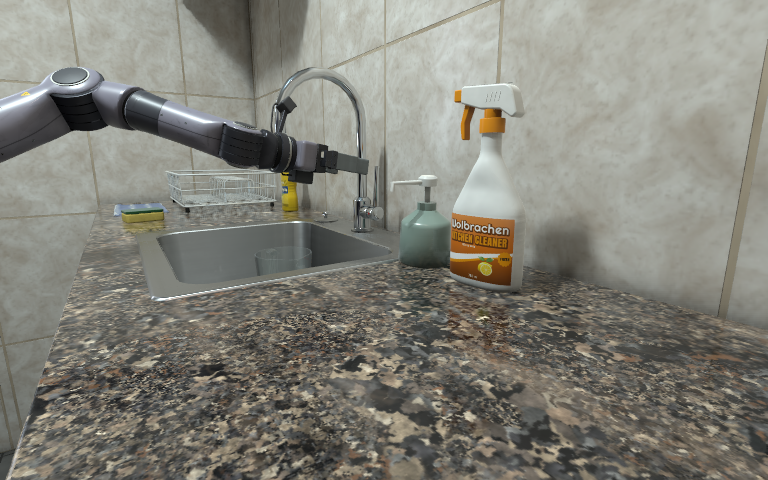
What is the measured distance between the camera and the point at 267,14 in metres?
1.526

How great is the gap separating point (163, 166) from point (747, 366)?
1814 mm

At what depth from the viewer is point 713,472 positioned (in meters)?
0.228

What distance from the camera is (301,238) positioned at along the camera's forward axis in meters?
1.108

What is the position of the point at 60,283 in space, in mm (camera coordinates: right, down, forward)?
(-1224, 165, 1505)

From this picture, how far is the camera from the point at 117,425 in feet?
0.881

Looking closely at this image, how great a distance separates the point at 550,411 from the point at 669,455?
0.227ft

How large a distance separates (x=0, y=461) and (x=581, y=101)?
2149 millimetres

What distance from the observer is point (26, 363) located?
4.885ft

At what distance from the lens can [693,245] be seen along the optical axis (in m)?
0.463

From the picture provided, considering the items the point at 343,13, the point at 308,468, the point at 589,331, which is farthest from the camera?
the point at 343,13

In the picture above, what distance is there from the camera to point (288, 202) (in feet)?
4.256

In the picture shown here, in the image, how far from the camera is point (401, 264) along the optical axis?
2.196ft

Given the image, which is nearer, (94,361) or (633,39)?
(94,361)

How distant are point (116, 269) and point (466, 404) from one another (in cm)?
60.9

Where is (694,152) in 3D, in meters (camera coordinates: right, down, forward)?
(0.353, -0.099, 0.452)

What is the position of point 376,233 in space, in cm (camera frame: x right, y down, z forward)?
(-1.8, -1.5, 92.8)

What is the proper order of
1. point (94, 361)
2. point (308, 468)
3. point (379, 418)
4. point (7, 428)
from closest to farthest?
1. point (308, 468)
2. point (379, 418)
3. point (94, 361)
4. point (7, 428)

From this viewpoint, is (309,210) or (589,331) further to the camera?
(309,210)

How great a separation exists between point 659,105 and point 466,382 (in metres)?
0.411

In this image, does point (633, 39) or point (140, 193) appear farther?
point (140, 193)

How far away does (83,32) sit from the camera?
1419 millimetres

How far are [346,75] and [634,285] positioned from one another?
86.9 centimetres
